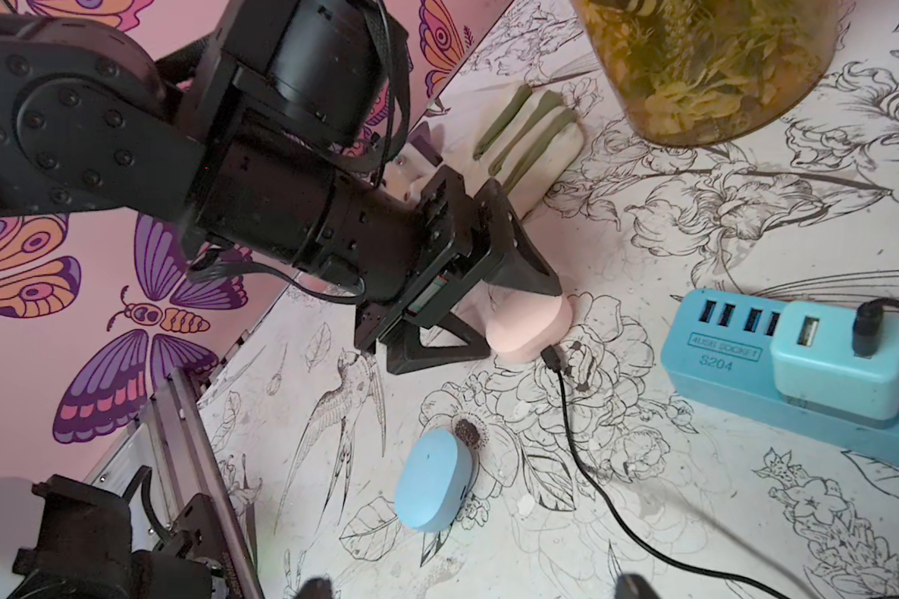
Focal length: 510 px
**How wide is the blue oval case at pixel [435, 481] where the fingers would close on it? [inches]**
1.7

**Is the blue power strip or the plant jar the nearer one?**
blue power strip

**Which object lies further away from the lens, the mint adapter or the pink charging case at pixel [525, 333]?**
pink charging case

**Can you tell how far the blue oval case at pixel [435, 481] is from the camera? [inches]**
12.4

